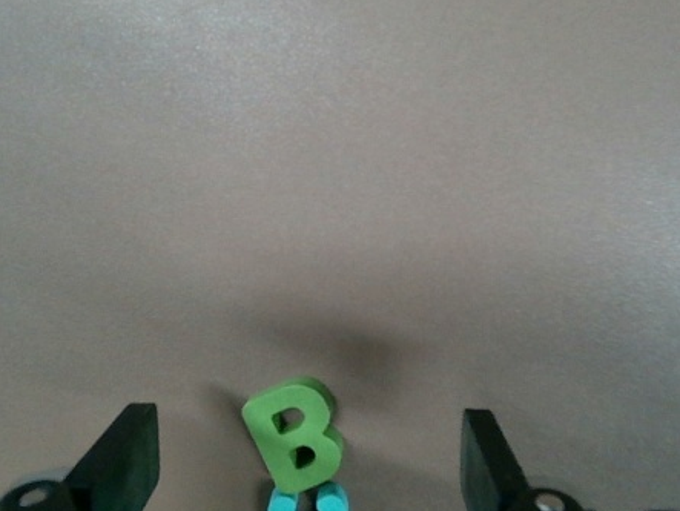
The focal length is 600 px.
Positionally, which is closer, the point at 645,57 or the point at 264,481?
the point at 645,57

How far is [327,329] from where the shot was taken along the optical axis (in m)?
0.181

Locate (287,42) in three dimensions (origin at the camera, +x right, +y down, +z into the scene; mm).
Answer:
(-15, -62, 169)

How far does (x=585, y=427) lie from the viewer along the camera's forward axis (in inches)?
7.12

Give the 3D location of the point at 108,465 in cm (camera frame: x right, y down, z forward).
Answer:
(-4.8, 4.3, 12.6)

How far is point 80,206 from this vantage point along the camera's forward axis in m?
0.180

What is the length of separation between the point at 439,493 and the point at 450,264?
0.234 ft

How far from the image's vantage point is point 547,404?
0.180 m

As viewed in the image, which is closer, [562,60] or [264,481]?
[562,60]

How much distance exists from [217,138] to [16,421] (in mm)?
111

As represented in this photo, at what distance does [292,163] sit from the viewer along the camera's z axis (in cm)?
17.4

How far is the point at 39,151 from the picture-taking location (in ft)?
0.585

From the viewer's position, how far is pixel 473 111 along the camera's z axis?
0.554 feet

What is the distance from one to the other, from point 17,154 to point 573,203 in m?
0.166

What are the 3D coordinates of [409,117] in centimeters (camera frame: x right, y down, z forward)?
(2.0, -4.0, 17.0)

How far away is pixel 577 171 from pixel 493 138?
26mm

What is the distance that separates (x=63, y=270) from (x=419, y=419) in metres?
0.118

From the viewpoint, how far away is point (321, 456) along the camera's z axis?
179mm

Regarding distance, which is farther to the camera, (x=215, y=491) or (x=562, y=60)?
(x=215, y=491)

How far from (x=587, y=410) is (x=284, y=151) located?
4.69 inches

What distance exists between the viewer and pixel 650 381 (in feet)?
0.582
